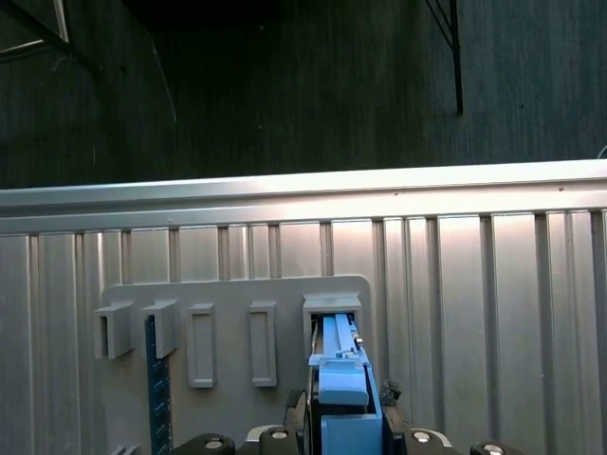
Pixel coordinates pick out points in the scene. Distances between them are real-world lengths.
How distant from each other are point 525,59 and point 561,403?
1.04 metres

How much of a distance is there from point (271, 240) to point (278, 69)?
0.90 metres

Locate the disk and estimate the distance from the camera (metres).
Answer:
(343, 389), 0.122 metres

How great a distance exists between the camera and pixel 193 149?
1.07 meters

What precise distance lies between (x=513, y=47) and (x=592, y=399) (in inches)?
40.96

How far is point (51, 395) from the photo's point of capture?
0.953 ft

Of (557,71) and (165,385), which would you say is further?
(557,71)

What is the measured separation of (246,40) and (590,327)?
106.3 centimetres

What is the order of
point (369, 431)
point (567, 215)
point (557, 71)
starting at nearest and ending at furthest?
point (369, 431) → point (567, 215) → point (557, 71)

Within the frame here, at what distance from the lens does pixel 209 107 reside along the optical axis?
1.07 meters

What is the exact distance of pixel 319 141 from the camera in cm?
104.6

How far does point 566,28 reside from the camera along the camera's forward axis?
101.3 centimetres

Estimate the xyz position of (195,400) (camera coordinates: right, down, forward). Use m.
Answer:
(-0.081, 0.127, 0.280)

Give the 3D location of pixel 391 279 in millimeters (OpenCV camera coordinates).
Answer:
(65, 35, 279)

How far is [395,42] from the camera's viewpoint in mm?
1033

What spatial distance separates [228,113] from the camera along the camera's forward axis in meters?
1.06

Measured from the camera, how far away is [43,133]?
1114mm

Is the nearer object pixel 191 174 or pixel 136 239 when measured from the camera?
pixel 136 239
